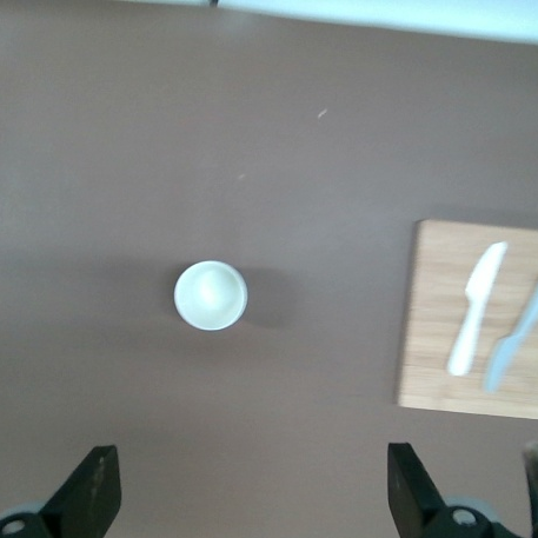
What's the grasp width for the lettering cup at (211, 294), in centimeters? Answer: Around 8.8 cm
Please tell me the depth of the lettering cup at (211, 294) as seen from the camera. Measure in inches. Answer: Around 22.7 in
